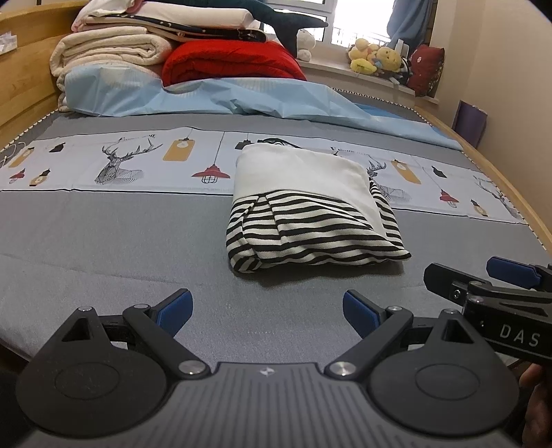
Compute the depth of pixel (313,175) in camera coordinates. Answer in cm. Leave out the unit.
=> 41.5
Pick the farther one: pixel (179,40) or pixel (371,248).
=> pixel (179,40)
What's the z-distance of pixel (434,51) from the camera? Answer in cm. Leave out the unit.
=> 104.6
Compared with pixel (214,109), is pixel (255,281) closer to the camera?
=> Yes.
